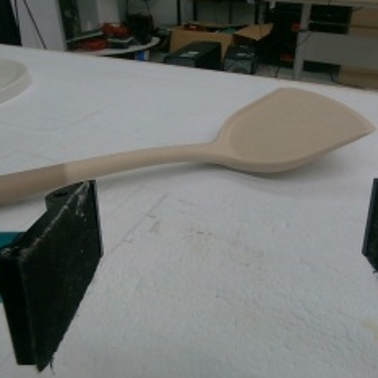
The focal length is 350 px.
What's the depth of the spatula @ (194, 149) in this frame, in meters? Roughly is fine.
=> Roughly 0.24 meters.
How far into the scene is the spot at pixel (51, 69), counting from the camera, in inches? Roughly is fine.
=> Roughly 19 inches.
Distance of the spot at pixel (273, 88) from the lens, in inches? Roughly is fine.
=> Roughly 15 inches.
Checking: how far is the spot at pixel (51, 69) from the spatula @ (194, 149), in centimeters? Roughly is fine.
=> Roughly 33 centimeters.
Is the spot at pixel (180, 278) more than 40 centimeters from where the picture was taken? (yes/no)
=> No.
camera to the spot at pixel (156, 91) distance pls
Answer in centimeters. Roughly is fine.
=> Roughly 39 centimeters.
